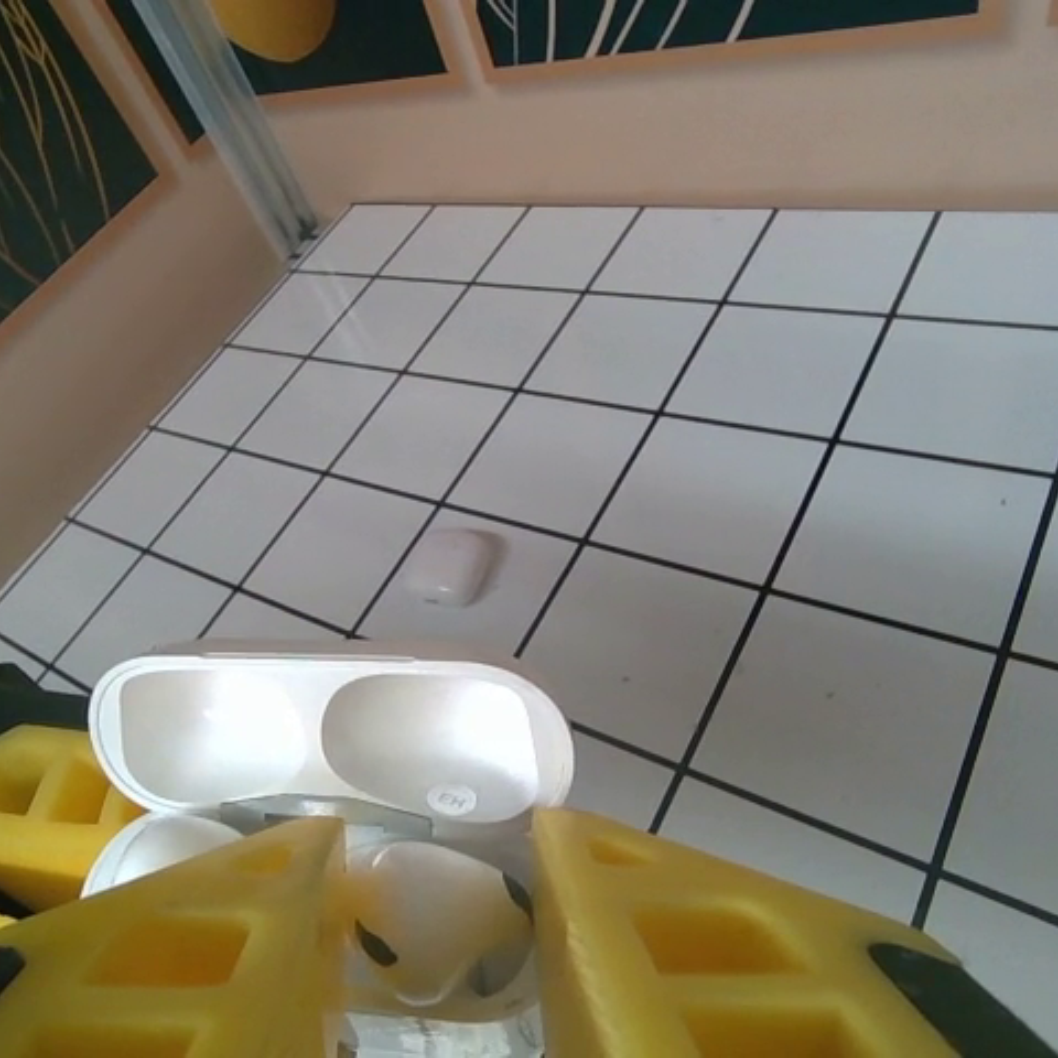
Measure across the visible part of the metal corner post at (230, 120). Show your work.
True span ≈ 5.7 cm
Opposite edges: (205, 135), (259, 104)
Apparent span = √((259 − 205)² + (135 − 104)²) = 62 px
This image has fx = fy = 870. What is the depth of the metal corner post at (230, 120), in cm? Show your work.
Depth = focal length × true span ÷ apparent span = 870 × 5.7 ÷ 62 = 80.0 cm
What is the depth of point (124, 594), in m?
0.596
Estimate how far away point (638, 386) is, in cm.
53.7
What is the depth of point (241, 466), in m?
0.637
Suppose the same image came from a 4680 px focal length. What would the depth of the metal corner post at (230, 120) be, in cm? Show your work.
Depth = focal length × true span ÷ apparent span = 4680 × 5.7 ÷ 62 = 430.3 cm
